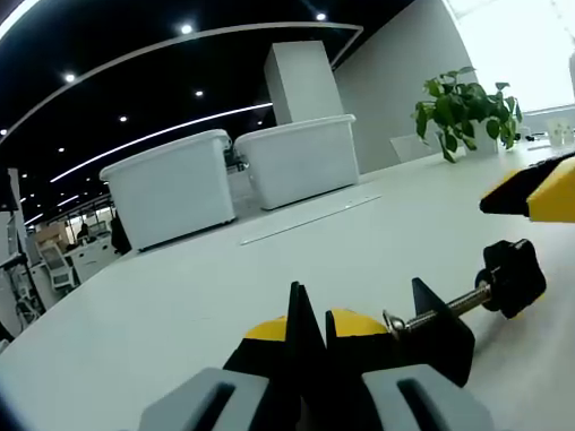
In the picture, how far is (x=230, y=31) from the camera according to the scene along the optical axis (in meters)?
2.176

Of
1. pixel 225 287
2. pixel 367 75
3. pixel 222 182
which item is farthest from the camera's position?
pixel 367 75

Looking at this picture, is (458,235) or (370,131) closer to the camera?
(458,235)

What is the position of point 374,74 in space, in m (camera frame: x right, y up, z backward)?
(1.275, 2.157, -3.016)

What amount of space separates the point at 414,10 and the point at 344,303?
10.885ft

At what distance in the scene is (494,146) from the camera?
0.528m

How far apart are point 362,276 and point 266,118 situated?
5436 millimetres

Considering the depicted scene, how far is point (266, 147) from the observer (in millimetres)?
686

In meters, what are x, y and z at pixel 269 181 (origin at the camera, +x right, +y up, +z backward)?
(-0.054, 0.101, -0.718)

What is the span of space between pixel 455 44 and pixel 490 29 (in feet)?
1.610

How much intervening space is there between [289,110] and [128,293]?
288.0 centimetres

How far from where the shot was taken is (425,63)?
2068mm

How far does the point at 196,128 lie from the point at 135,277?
17.061ft

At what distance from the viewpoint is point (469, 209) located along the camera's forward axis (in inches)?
9.10

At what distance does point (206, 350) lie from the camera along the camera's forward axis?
13.8cm

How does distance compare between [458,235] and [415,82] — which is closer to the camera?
[458,235]

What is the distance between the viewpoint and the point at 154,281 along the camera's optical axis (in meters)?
0.322

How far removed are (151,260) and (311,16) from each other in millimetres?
3413

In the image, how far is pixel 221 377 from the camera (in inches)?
2.24

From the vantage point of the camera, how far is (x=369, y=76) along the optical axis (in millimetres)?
3147

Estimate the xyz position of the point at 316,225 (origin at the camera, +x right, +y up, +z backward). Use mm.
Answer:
(47, -17, -394)

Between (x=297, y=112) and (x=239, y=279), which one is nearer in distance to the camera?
(x=239, y=279)

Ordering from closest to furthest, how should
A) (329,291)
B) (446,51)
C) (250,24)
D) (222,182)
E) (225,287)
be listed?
(329,291)
(225,287)
(222,182)
(446,51)
(250,24)
